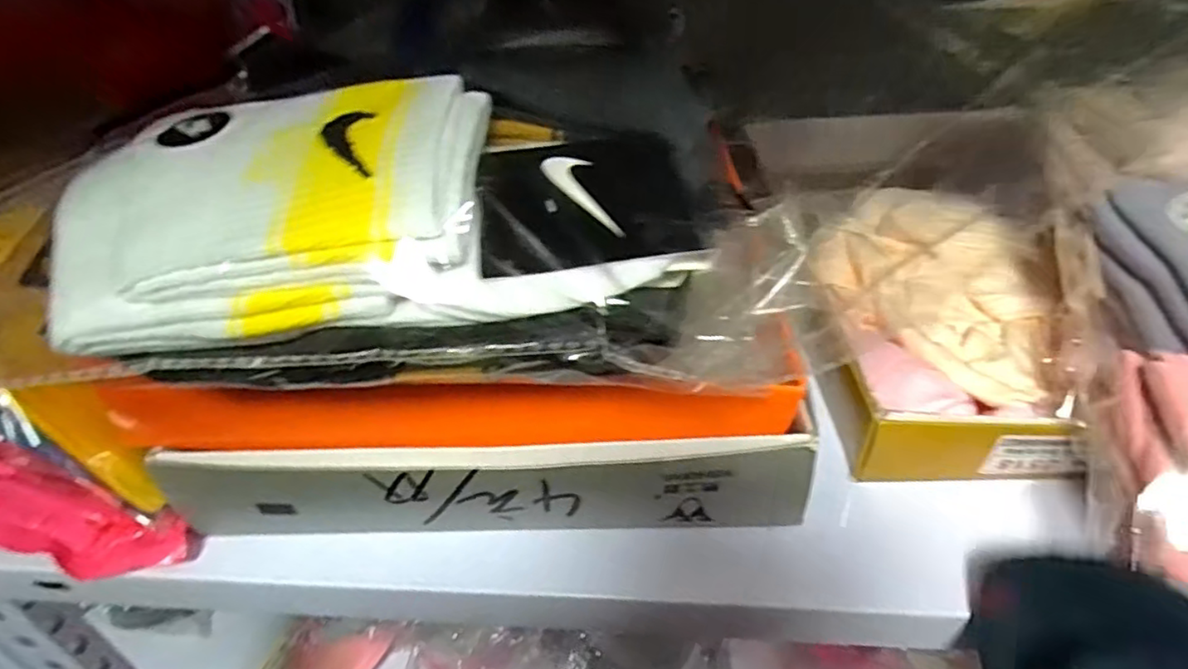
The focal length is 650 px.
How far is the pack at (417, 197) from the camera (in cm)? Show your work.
Endpoints: (49, 239), (677, 180)
Real span ≈ 20.2 cm
Apparent span = √((677 − 49)² + (239 − 180)²) = 631 px
Depth = focal length × real span / apparent span = 650 × 20.2 / 631 = 20.8 cm
